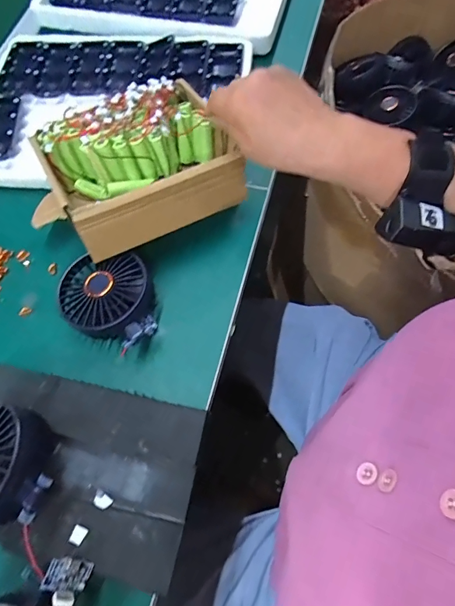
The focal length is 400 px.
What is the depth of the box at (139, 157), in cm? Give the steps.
Opposite edges: (51, 209), (228, 136)
Real span ≈ 18.7 cm
Apparent span = sqrt((228 - 51)^2 + (209 - 136)^2) = 191 px
Depth = focal length * real span / apparent span = 400 * 18.7 / 191 = 39.2 cm
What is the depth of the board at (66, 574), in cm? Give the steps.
Opposite edges: (44, 574), (92, 574)
Real span ≈ 3.4 cm
Apparent span = 92 - 44 = 48 px
Depth = focal length * real span / apparent span = 400 * 3.4 / 48 = 28.3 cm
